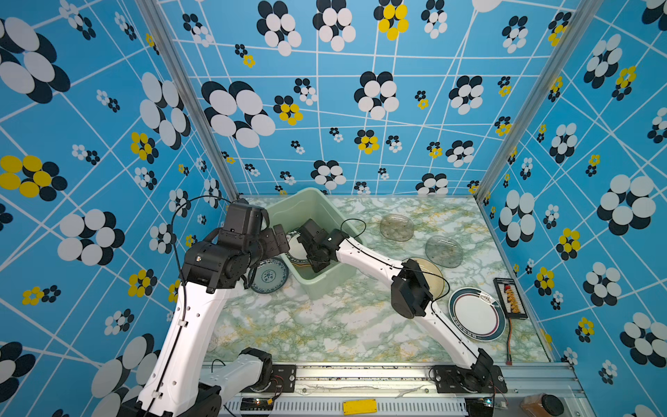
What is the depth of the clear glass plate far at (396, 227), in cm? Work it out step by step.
Opposite edges: (379, 227), (414, 227)
Actual span ≈ 15.3 cm
Span in pixels = 414 - 379 = 35 px
Focal length ≈ 260 px
Distance = focal length · actual span / span in pixels = 260 · 15.3 / 35 = 113.7 cm
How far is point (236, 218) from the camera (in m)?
0.452
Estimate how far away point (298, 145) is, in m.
1.067
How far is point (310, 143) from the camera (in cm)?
105.8
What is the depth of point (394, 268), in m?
0.619
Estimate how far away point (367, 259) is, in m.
0.656
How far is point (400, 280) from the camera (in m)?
0.593
